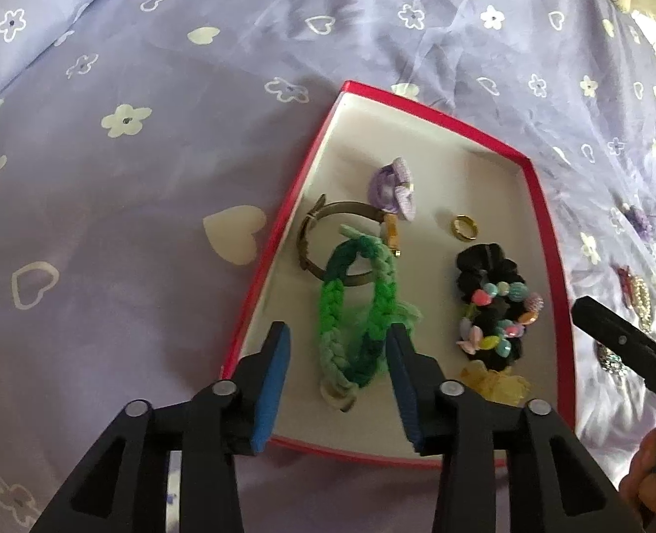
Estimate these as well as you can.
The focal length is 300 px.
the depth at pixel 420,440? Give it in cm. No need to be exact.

around 7cm

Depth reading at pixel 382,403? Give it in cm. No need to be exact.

around 15cm

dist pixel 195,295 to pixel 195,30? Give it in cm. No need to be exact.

around 31cm

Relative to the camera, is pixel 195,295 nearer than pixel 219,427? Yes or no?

no

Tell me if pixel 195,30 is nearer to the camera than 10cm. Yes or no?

no

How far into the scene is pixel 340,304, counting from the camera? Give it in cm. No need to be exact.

around 15cm

